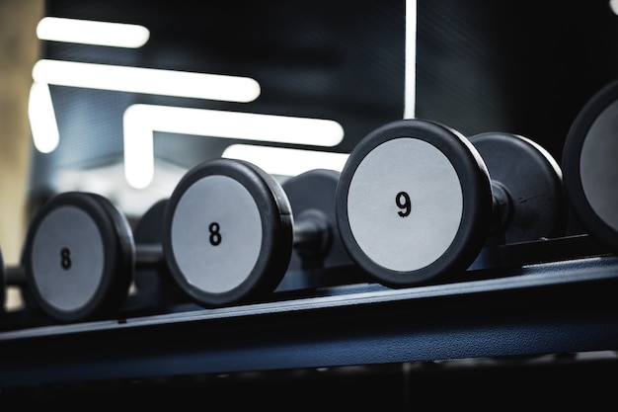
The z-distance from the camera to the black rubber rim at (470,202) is 104.3 cm.
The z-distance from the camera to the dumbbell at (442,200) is 105.6 cm.
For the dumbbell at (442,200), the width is 14.2 cm.
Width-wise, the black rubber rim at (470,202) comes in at 14.3 cm.
